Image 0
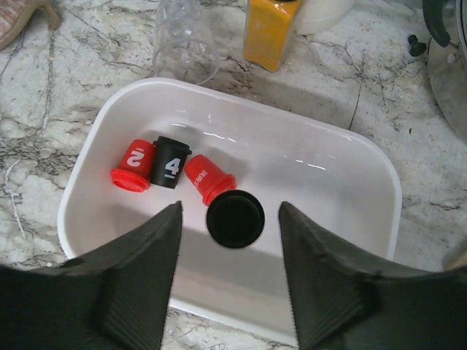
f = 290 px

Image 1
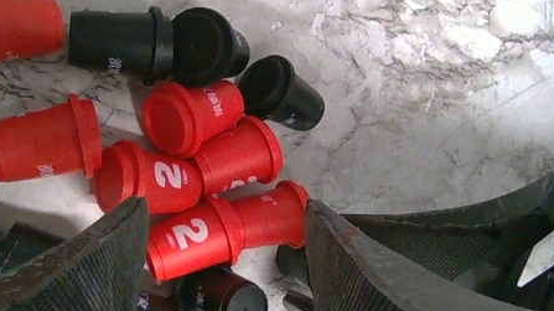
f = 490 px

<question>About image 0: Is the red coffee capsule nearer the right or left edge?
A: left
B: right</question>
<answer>A</answer>
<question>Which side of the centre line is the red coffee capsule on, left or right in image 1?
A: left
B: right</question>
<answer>A</answer>
